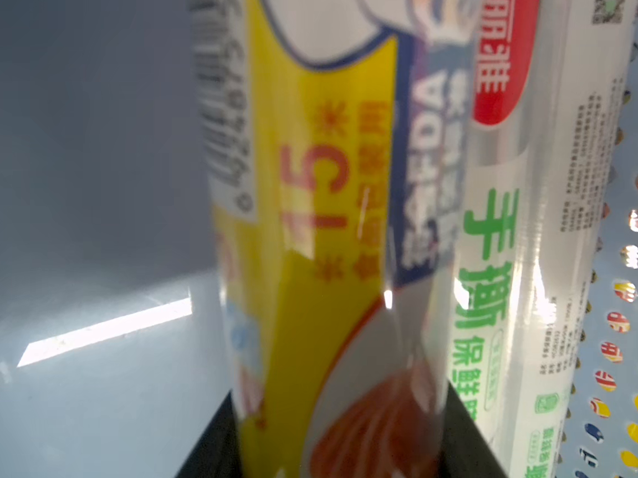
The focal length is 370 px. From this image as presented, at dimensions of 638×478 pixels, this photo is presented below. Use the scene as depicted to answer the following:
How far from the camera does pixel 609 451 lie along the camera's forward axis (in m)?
0.177

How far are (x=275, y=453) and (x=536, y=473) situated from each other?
0.556 feet

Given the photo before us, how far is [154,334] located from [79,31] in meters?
0.085

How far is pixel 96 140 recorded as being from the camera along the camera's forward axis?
0.099 m

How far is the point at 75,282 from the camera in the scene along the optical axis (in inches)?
4.35

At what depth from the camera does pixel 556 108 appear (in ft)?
0.372

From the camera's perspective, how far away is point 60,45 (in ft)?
0.290

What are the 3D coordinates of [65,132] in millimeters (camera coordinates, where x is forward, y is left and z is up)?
(96, 65, 26)

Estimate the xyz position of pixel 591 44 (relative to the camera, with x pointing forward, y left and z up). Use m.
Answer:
(0.108, -0.086, 0.058)

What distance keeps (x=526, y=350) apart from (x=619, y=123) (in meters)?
0.090

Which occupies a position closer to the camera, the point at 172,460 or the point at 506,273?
the point at 506,273

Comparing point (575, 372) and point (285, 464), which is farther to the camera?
point (575, 372)

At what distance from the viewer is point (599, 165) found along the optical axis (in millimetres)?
126

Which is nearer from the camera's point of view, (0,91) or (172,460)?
(0,91)

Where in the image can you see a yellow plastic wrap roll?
[316, 215]

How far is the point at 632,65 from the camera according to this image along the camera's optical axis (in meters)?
0.123

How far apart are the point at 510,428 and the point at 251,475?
0.142m

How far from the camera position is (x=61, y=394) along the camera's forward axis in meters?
0.120
